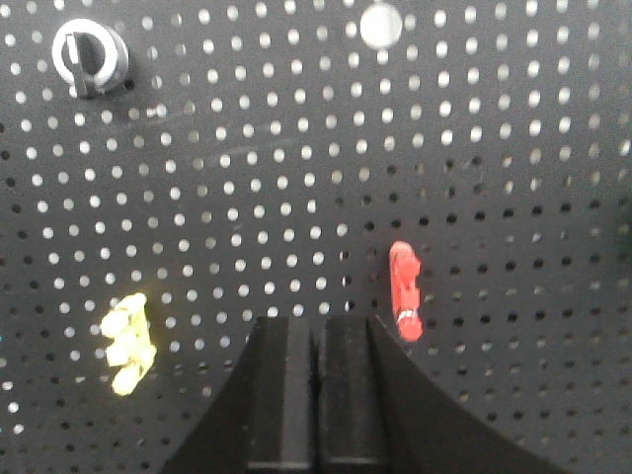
the spot at pixel (x=416, y=347) z distance from camera:
30.2 centimetres
depth to the spot at pixel (x=508, y=380):
30.6 centimetres
sensor-to-spot at pixel (x=245, y=77) distance:
28.0 centimetres
distance from camera to the spot at pixel (x=563, y=377):
30.4 centimetres
measured depth of the spot at pixel (x=32, y=79):
28.7 centimetres
estimated depth of the spot at pixel (x=425, y=234):
29.0 centimetres
the spot at pixel (x=368, y=279) camera depth:
29.6 centimetres
